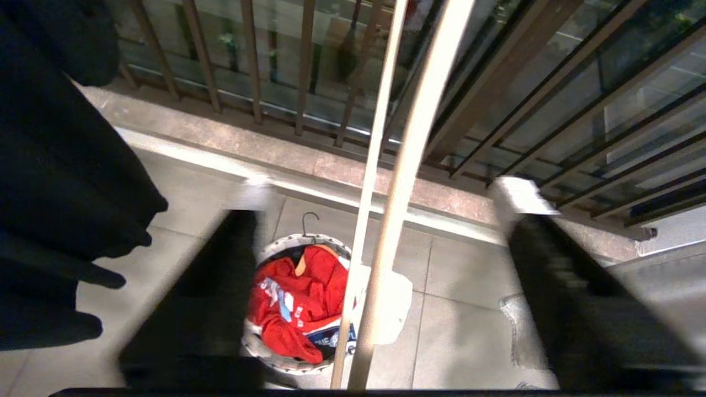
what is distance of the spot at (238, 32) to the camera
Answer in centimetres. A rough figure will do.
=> 81 cm.
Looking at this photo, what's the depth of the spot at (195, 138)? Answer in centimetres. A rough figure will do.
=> 109 cm.
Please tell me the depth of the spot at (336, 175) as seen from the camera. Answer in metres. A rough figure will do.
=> 1.13 m.
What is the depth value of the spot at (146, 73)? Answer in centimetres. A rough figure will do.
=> 104 cm.
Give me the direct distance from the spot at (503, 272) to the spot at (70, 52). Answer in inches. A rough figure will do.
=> 54 in.
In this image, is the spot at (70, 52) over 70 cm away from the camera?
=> No.
